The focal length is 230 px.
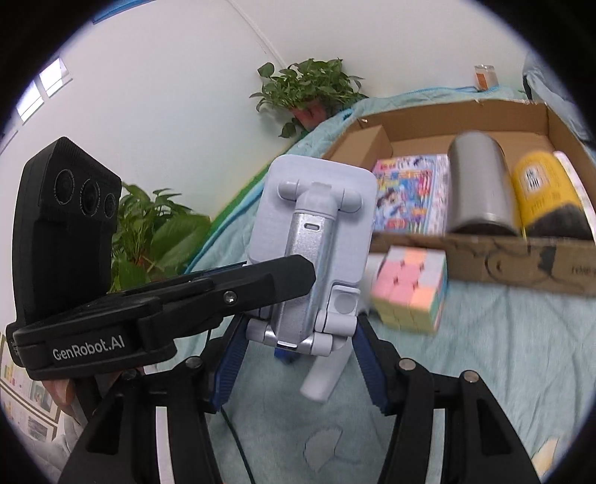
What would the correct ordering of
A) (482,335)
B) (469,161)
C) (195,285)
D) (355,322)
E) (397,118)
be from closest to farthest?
(195,285) → (355,322) → (482,335) → (469,161) → (397,118)

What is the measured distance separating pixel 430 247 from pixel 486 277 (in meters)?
0.06

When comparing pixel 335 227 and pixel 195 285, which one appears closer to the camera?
pixel 195 285

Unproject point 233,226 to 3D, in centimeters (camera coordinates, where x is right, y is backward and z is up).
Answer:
(-15.1, -49.7, 6.4)

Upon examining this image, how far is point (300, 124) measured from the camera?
95.8 cm

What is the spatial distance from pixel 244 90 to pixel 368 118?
63.6 centimetres

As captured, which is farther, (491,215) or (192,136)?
(192,136)

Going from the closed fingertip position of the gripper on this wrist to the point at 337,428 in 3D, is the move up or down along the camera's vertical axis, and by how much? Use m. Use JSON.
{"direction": "down", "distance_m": 0.118}

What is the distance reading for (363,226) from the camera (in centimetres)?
11.5

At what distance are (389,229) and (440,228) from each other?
60mm

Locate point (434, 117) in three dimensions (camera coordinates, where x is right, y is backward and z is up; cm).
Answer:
(26.4, -32.9, 27.1)

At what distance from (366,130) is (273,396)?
1.523 ft

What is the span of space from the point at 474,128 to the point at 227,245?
567mm

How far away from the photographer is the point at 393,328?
0.641 ft

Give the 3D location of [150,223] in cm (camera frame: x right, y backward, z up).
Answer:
(-31.4, -39.9, 6.4)

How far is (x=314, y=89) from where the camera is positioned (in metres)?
0.66

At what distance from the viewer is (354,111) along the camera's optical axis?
656 mm

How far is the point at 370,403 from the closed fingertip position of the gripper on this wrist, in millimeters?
113

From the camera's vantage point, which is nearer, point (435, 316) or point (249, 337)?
point (249, 337)

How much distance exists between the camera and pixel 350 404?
0.546 feet

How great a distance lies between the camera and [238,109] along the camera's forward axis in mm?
758

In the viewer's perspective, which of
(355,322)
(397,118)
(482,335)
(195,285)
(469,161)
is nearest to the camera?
(195,285)

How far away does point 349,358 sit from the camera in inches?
7.89

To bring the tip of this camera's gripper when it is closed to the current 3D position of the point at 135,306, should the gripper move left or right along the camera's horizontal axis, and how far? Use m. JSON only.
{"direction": "left", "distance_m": 0.054}

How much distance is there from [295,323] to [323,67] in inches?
37.95

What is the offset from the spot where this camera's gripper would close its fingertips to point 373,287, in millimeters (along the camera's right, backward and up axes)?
(59, -52, 9)

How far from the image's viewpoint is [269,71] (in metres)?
0.74
